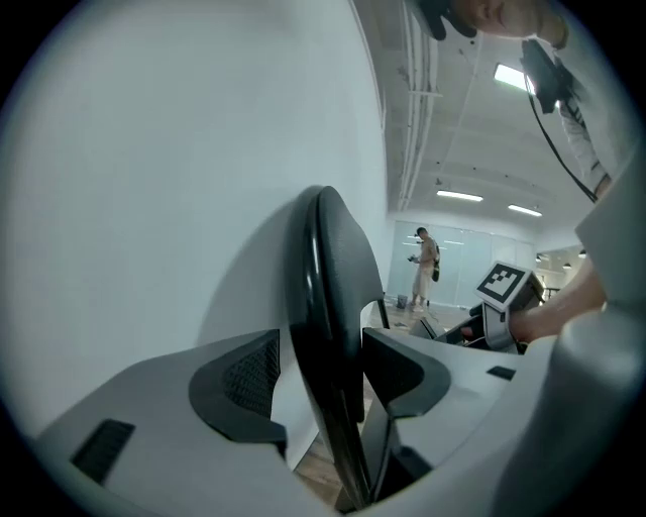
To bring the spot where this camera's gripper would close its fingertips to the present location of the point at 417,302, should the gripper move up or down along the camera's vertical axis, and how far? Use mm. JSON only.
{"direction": "down", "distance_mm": 1049}

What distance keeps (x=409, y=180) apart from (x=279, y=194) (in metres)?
3.73

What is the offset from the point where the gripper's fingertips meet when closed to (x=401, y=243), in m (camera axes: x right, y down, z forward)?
(2.469, -0.476, 4.379)

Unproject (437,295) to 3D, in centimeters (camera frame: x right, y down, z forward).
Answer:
(353.8, 118.0, 397.5)

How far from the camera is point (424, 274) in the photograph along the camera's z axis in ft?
10.50

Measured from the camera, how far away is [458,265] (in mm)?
3740

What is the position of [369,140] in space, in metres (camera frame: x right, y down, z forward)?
(0.220, -0.545, 0.593)

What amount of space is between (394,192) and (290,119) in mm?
5102

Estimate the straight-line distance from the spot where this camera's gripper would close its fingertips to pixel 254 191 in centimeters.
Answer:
12.3

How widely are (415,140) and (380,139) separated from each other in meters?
1.32

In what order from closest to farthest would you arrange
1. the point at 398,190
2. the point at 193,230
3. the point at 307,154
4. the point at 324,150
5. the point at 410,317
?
the point at 193,230 < the point at 307,154 < the point at 324,150 < the point at 410,317 < the point at 398,190

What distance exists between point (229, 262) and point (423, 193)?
5685mm

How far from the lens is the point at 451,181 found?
3.40 m

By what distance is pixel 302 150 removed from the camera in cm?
15.7

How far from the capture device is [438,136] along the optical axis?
2349 millimetres

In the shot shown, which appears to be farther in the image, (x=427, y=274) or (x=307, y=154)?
(x=427, y=274)

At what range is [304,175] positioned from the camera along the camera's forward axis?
0.559ft

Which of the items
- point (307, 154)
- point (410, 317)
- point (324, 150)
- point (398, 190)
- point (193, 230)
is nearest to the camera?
point (193, 230)

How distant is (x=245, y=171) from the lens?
9.8cm

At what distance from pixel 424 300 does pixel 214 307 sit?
4.09 meters

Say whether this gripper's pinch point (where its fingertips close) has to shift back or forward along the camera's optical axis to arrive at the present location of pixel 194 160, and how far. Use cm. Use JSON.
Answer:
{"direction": "back", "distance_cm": 4.8}

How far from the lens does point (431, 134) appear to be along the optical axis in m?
2.37

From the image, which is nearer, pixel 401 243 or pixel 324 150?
pixel 324 150

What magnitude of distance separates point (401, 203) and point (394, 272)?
6.847 feet

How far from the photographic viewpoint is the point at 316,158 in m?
0.19

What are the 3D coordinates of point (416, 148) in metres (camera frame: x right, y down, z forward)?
(1.537, -1.783, 1.955)

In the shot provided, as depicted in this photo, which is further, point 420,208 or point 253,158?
point 420,208
